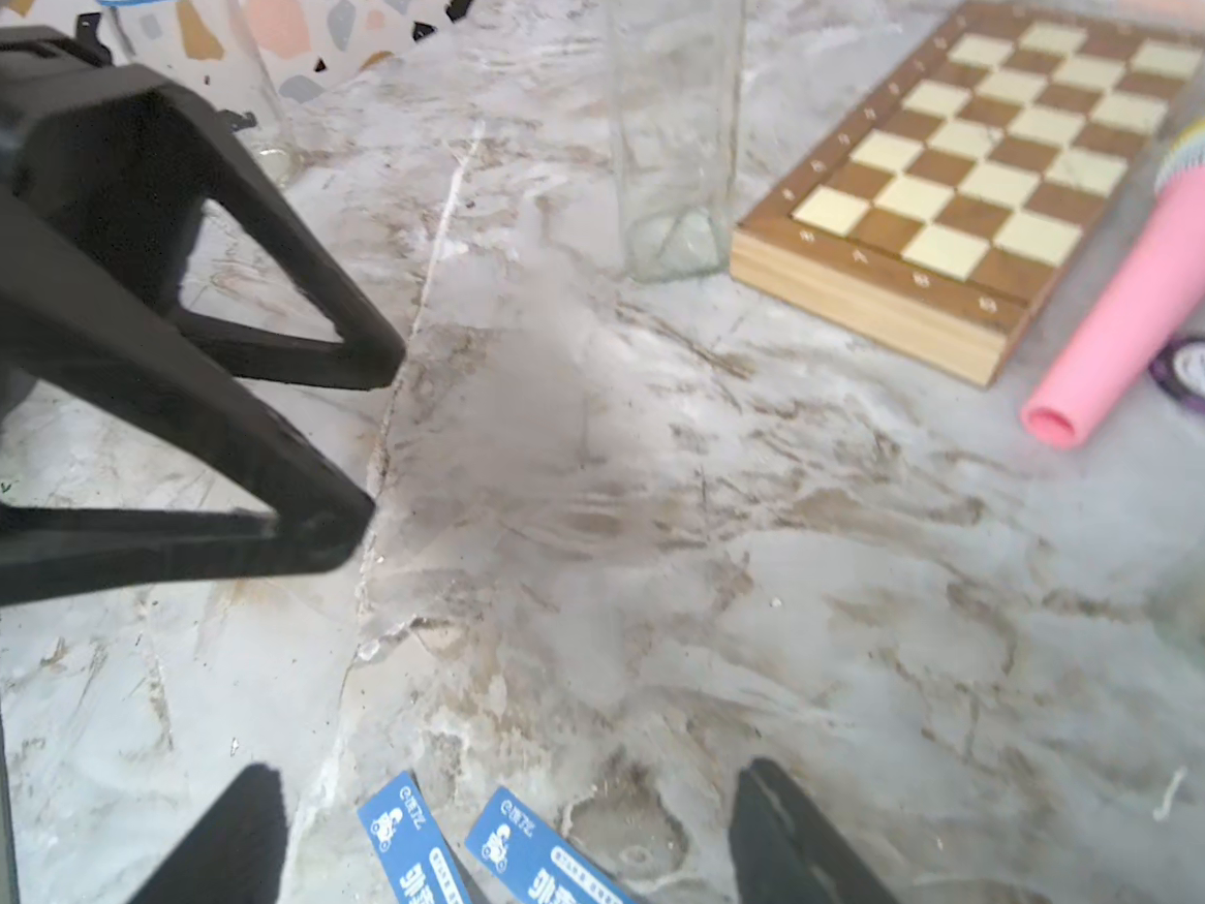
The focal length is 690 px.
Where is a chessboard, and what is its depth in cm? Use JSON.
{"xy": [920, 232], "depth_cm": 30.2}
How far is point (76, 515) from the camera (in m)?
0.12
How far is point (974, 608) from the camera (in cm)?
23.3
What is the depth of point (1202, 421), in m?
0.26
